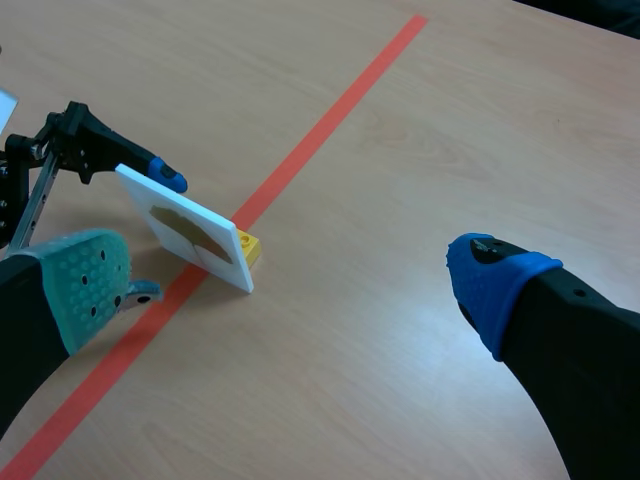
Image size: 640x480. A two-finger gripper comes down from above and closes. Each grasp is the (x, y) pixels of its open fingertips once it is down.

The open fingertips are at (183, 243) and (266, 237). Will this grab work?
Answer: No

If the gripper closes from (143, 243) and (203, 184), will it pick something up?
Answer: Yes

